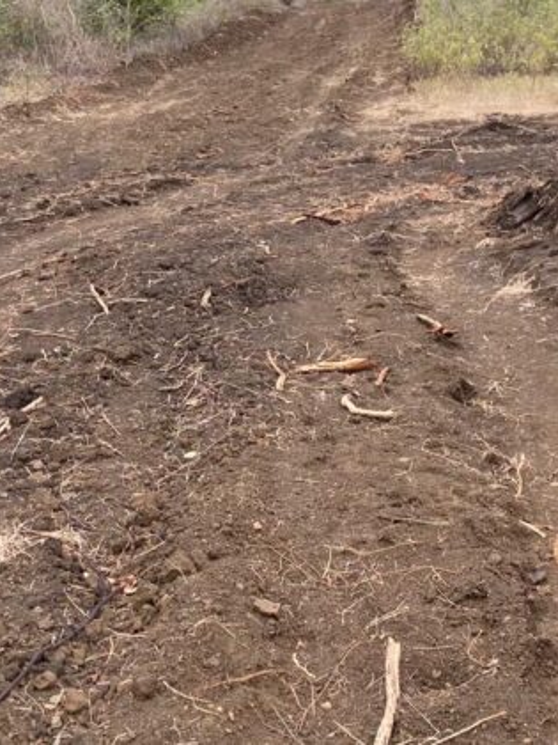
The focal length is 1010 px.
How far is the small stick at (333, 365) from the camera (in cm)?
410.2
